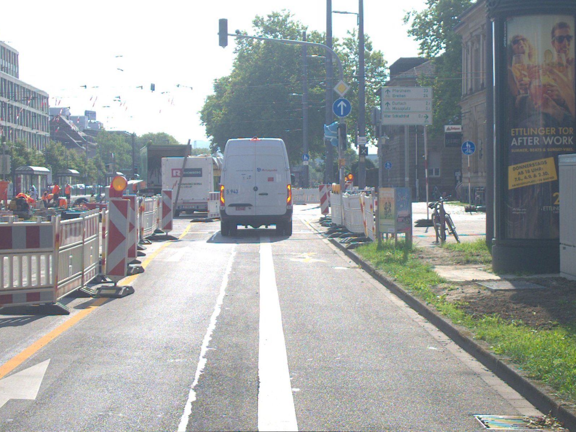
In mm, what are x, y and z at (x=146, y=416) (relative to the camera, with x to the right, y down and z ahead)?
(-924, 1298, 8047)

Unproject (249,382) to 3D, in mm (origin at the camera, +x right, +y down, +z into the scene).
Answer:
(-297, 1272, 9501)

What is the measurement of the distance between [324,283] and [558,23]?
532 centimetres

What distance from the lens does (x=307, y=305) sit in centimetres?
1521

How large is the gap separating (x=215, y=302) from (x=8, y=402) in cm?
731

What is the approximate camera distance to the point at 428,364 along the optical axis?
416 inches

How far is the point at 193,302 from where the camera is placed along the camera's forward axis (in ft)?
51.8

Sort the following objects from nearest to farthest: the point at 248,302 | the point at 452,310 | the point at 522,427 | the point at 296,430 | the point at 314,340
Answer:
the point at 296,430 → the point at 522,427 → the point at 314,340 → the point at 452,310 → the point at 248,302

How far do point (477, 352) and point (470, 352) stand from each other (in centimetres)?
6

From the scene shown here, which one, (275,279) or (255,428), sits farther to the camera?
(275,279)

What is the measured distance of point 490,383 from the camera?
9.58 m

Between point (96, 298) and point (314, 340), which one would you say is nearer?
point (314, 340)

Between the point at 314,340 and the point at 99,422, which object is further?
the point at 314,340

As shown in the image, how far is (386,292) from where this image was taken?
16.9 metres

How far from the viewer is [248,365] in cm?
1040

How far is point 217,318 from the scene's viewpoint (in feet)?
45.3

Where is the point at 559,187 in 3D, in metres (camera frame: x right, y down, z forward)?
(4.13, -0.44, 18.80)

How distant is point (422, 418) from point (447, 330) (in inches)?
190

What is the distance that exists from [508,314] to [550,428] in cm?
503

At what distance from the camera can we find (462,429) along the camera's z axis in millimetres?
7914

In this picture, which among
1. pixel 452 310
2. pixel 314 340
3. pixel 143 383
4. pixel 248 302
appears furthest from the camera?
pixel 248 302

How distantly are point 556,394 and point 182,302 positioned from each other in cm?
762

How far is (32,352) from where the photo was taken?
10.7m
